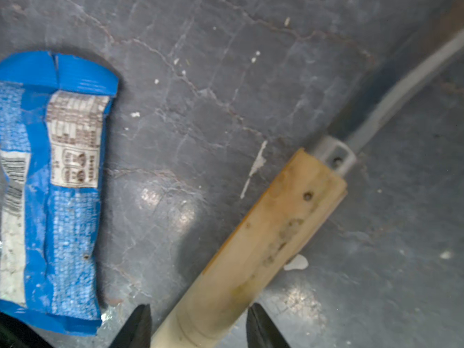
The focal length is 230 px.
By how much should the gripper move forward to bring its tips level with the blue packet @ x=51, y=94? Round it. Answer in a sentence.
Along the gripper's pointing direction, the blue packet lies ahead of the fingertips by 2 inches.

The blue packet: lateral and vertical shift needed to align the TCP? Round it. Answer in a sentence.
To line the gripper up with the blue packet, it should move 3 inches left and 3 inches up.

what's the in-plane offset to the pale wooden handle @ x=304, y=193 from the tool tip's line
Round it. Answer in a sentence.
Depth aside, aligning with the pale wooden handle needs a move of 1 inch right and 2 inches up.

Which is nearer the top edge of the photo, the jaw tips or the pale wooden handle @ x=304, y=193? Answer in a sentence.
The pale wooden handle @ x=304, y=193 is closer to the top edge than the jaw tips.

